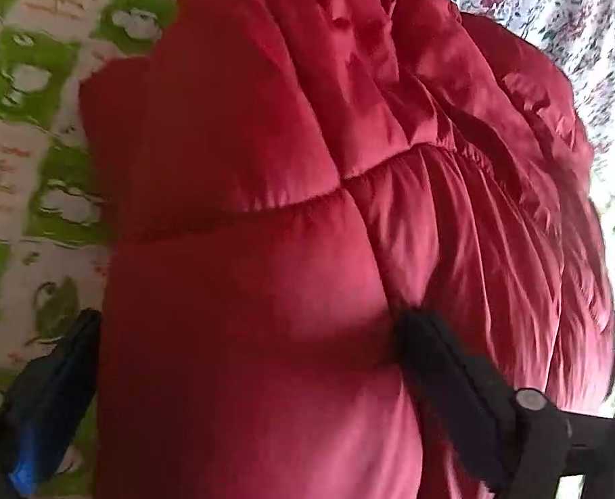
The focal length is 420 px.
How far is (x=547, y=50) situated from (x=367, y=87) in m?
0.390

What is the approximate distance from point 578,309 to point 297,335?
15.3 cm

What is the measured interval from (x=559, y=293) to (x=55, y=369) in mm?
182

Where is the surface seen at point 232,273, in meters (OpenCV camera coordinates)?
(-0.015, 0.005, 0.080)

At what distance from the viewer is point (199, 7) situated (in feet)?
0.325

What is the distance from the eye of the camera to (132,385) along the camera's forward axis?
0.078m

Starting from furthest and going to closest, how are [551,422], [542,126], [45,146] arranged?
1. [542,126]
2. [45,146]
3. [551,422]

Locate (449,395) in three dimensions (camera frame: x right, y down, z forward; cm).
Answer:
(3.3, 3.4, 8.8)

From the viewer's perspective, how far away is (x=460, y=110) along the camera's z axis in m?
0.164

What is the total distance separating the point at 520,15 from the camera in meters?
0.316

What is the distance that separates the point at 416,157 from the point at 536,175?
0.099m

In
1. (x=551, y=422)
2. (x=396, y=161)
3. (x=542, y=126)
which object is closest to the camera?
(x=551, y=422)

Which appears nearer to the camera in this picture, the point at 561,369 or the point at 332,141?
the point at 332,141

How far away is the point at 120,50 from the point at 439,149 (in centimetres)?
14.5

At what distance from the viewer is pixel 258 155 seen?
8.5 cm

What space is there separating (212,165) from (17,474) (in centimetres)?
7.4

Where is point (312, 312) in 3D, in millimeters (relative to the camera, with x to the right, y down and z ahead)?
(1, 13, 85)

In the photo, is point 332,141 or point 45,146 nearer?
point 332,141

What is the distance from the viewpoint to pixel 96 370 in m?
0.087

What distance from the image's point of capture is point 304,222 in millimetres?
87

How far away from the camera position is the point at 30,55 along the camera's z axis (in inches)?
5.24

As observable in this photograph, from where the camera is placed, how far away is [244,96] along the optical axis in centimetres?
8.8

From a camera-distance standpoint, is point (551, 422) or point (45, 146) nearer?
point (551, 422)
